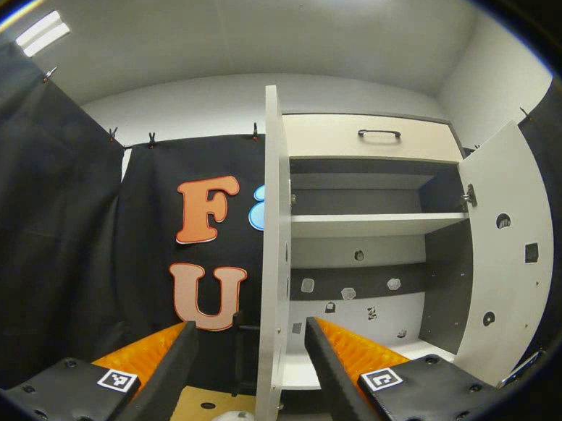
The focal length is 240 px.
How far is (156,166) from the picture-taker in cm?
104.5

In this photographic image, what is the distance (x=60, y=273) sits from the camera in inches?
21.03

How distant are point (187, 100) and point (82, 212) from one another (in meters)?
1.23

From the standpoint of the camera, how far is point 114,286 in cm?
83.5

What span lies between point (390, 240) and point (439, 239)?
0.15 meters

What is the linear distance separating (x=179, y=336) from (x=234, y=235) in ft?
2.64

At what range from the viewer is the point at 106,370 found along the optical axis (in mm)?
54

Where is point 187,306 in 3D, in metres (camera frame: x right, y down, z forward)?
(-0.374, 0.453, 0.824)

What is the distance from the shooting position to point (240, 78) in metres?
1.56

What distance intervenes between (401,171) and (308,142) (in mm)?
248

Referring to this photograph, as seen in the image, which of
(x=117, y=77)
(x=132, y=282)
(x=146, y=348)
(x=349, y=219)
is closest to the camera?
(x=146, y=348)

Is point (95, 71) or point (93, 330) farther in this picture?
point (95, 71)

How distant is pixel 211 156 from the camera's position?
3.407 feet

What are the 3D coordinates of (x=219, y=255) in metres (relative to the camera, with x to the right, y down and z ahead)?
(-0.244, 0.206, 0.882)

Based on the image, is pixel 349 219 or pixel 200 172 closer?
pixel 349 219

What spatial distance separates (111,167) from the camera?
0.96 meters

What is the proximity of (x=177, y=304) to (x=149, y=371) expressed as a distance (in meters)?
0.92

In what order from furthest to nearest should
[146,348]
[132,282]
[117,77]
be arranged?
[117,77], [132,282], [146,348]

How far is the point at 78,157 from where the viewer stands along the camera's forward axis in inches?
27.53

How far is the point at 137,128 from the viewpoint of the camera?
139.5 cm

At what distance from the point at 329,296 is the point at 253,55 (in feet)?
6.14

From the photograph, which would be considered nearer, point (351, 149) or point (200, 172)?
point (351, 149)

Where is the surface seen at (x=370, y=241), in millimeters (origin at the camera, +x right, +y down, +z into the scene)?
(256, 97, 621)
